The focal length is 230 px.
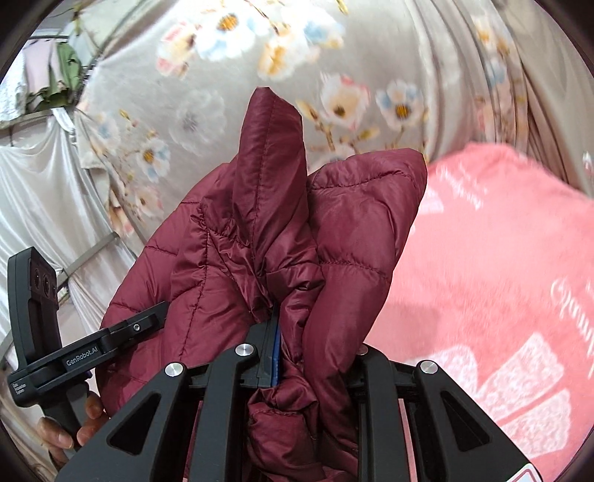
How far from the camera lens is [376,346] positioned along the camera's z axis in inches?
13.17

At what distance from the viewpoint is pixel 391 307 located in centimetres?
38.4

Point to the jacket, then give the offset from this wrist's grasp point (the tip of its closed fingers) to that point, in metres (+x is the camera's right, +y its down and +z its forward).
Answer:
(282, 230), offset (-0.008, -0.045, -0.030)

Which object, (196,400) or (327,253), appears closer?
(196,400)

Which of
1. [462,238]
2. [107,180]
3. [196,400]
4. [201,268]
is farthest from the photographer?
[107,180]

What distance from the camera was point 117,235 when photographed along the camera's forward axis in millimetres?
760

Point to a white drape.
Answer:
[41,208]

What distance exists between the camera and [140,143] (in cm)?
61.6

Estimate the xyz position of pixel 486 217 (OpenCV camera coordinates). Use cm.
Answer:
(43.8, -7.3, 40.0)

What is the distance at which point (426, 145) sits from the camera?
0.629m

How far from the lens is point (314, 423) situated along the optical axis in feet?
0.224

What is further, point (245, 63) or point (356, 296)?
point (245, 63)

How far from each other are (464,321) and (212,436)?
0.366m

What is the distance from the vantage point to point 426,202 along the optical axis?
584 mm

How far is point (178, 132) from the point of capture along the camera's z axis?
597 millimetres

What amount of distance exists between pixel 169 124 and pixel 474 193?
946mm

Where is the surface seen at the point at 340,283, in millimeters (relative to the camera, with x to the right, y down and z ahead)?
(16, 13, 88)

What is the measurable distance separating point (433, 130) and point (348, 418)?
0.809 metres

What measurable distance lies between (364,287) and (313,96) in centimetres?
66.0
